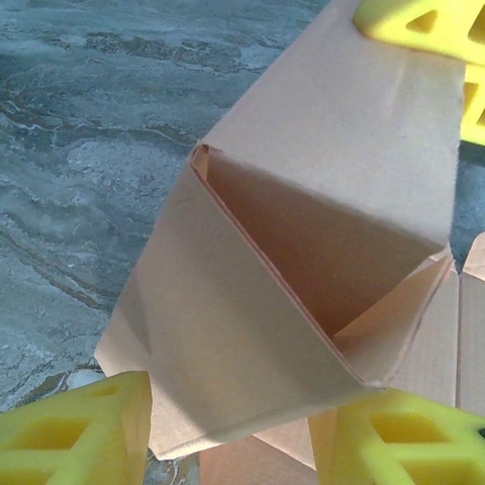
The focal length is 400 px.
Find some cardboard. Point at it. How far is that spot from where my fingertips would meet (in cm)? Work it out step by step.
Where the fingertips would meet: pixel (226, 392), depth ~ 9.3 cm
Cardboard: pixel (267, 310), depth ~ 6.4 cm
Ahead = object depth - fingertip depth = 6.4 - 9.3 = -2.9 cm
Right of the fingertips ~ 0.6 cm
Down from the fingertips ~ -2.4 cm
Distance = sqrt(ahead**2 + right**2 + down**2) = sqrt((-2.9)**2 + 0.6**2 + (-2.4)**2) = 3.8 cm
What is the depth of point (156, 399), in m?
0.103
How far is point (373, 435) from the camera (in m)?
0.061
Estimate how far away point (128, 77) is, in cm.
25.5
